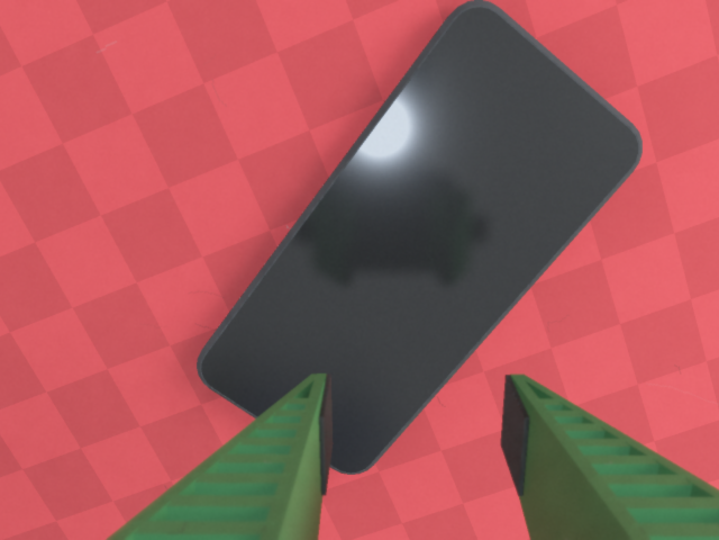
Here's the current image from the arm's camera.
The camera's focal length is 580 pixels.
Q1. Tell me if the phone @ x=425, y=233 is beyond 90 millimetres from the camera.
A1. Yes

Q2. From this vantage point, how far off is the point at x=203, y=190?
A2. 178 millimetres

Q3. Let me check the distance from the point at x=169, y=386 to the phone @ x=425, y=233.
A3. 100 millimetres

